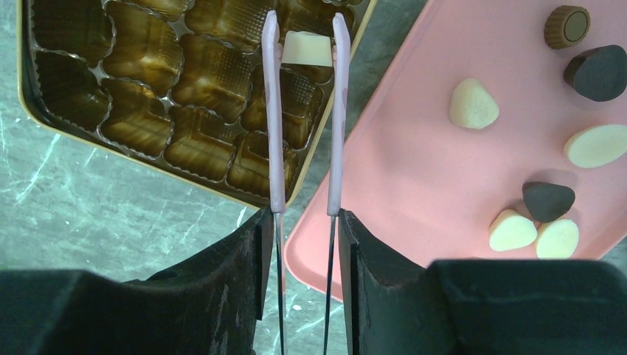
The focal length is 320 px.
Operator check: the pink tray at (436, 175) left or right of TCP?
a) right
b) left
a
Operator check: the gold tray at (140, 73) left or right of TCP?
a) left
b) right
a
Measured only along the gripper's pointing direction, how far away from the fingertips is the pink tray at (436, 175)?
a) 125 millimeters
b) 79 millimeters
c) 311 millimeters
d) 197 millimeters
b
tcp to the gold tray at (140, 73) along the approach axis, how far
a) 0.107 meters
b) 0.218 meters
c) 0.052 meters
a
